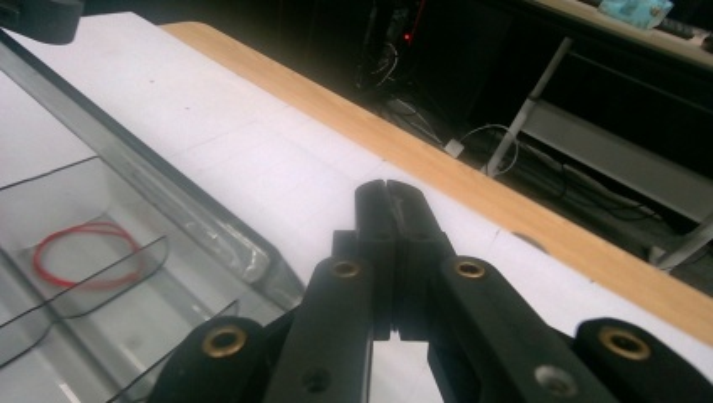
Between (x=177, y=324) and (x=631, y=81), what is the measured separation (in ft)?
5.027

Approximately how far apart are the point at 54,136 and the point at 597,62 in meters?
1.500

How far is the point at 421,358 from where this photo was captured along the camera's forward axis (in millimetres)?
211

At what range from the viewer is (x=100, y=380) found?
16.5 cm

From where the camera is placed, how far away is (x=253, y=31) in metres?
1.230

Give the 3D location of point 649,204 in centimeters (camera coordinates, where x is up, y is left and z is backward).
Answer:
(-1.2, -130.6, -161.0)

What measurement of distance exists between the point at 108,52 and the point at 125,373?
356mm

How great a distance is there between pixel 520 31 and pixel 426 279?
1.525m

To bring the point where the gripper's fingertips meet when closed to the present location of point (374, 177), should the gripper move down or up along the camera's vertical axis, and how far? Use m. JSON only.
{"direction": "up", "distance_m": 0.028}

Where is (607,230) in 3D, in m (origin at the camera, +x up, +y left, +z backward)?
(-0.126, -1.066, -1.535)

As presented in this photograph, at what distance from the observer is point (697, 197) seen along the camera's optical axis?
127.7 centimetres

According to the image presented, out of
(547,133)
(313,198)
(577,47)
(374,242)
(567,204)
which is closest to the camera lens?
(374,242)

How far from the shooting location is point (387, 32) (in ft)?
5.626

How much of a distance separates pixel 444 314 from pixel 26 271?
0.232m

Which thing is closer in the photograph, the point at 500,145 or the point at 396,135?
the point at 396,135

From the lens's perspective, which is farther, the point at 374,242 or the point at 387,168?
the point at 387,168

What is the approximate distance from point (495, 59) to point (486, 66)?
4.2 centimetres

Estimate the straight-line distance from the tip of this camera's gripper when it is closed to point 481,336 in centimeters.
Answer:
6.0

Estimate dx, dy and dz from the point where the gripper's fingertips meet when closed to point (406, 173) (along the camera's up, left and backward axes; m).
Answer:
(0.032, -0.038, -0.230)

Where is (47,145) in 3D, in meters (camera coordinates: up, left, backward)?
(0.042, 0.228, -0.269)

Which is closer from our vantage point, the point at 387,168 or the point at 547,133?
the point at 387,168

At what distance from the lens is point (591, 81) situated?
1289 mm

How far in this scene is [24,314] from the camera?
17.4 centimetres

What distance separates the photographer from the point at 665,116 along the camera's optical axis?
122.7cm

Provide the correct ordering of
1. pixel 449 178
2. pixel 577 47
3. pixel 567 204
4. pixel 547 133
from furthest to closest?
pixel 567 204, pixel 547 133, pixel 577 47, pixel 449 178

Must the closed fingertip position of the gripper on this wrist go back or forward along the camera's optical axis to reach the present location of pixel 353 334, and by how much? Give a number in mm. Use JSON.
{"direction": "back", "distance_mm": 57}

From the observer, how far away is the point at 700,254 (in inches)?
60.31
